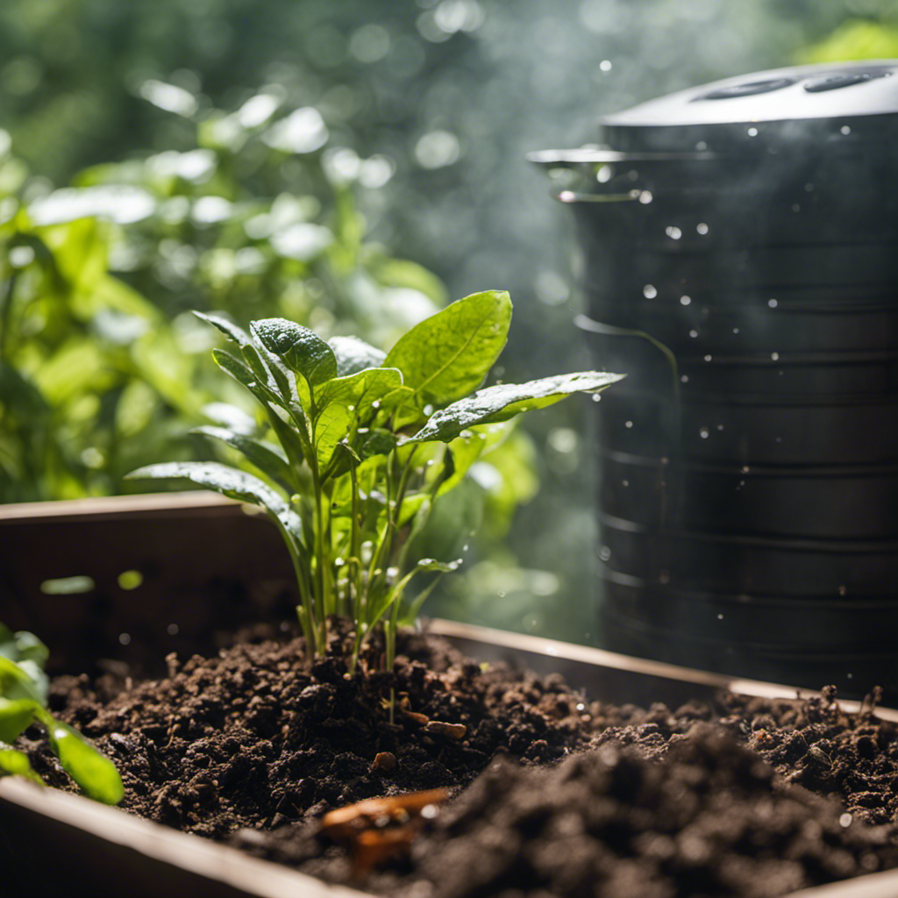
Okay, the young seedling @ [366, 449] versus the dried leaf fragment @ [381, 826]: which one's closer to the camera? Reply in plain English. Looks like the dried leaf fragment.
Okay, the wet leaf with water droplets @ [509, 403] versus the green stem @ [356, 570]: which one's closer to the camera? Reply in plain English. Looks like the wet leaf with water droplets.
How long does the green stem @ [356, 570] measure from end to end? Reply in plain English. I'd say 3.4 in.
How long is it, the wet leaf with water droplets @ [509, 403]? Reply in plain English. 3.1 in, roughly.
